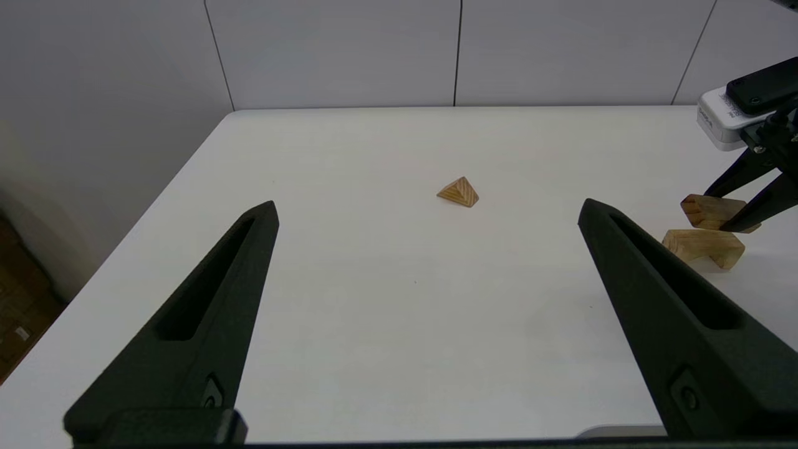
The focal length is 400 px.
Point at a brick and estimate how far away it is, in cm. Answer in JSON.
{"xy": [710, 212], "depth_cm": 36.7}
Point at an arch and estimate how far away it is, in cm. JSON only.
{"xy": [705, 246], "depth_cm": 37.8}
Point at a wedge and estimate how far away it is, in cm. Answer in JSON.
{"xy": [459, 191], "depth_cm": 48.9}
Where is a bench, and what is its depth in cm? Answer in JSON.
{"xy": [374, 311], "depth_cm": 36.1}
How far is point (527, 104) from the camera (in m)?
0.718
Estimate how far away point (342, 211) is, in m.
0.476
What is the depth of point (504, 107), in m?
0.705
